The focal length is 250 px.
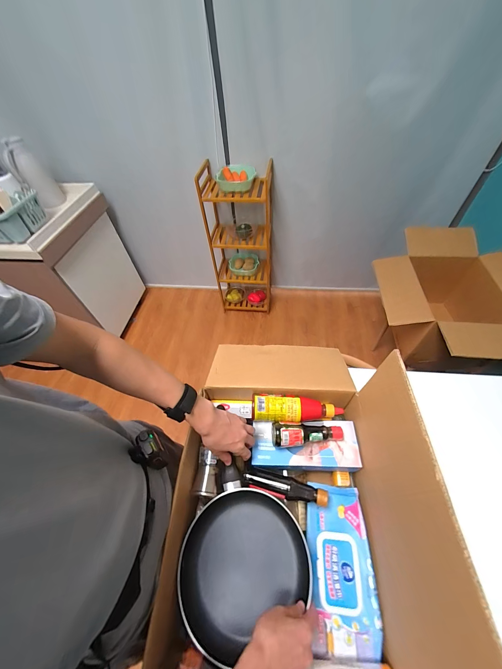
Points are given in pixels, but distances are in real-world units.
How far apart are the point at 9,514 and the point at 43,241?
1395 millimetres

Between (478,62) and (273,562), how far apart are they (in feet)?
6.06

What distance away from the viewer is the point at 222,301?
2116 millimetres

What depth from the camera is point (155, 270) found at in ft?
7.32

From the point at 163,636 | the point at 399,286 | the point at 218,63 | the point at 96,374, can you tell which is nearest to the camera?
the point at 96,374

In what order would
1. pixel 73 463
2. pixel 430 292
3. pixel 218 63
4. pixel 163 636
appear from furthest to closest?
1. pixel 218 63
2. pixel 430 292
3. pixel 163 636
4. pixel 73 463

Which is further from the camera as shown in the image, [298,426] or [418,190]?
[418,190]

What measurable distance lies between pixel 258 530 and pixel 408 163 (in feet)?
6.13

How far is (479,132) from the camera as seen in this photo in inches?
48.39

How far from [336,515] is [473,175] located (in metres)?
1.85

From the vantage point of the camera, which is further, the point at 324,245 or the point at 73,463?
the point at 324,245

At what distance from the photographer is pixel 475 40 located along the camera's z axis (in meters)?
0.95

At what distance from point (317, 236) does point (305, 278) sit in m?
0.35

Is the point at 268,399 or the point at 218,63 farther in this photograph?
the point at 218,63

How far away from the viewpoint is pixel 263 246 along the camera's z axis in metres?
1.55

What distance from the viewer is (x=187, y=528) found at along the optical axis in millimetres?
522

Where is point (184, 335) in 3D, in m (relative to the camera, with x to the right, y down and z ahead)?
(-0.569, 0.005, 2.150)

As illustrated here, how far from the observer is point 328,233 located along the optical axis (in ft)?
6.45

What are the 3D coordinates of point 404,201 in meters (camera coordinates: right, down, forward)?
(0.980, -0.848, 1.611)

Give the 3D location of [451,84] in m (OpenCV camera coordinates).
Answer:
(0.859, -1.072, 1.079)

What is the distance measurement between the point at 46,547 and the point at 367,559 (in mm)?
552

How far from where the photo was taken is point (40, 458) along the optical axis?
0.781 ft

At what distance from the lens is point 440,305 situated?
1402 millimetres
